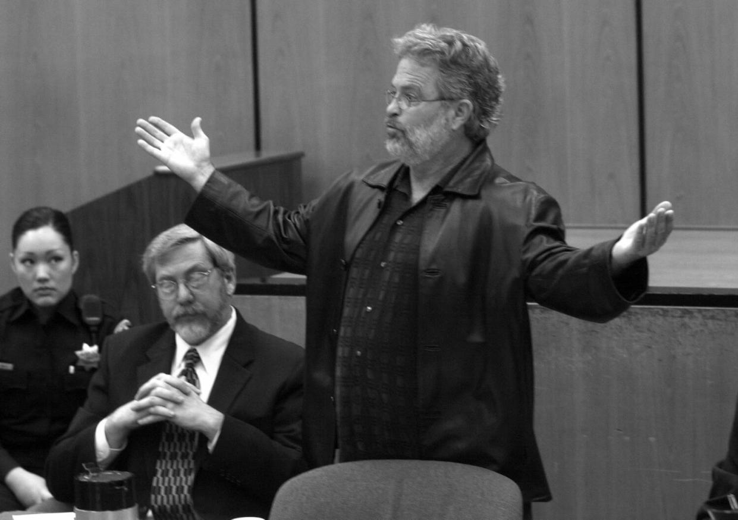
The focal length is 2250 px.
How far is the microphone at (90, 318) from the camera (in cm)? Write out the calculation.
Opposite edges: (91, 294), (91, 345)
Physical span across the line of sight ≈ 15.7 cm
Apparent span = 345 − 294 = 51 px
Depth = focal length × physical span ÷ apparent span = 2250 × 15.7 ÷ 51 = 692.6 cm
